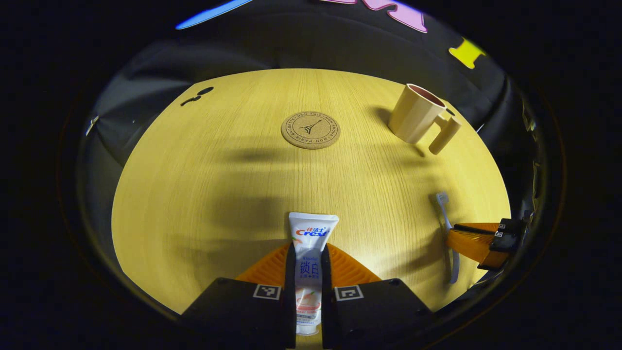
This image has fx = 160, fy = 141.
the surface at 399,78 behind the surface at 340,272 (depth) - 27 centimetres
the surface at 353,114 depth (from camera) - 26 centimetres
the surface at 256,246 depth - 13 centimetres
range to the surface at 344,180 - 18 centimetres
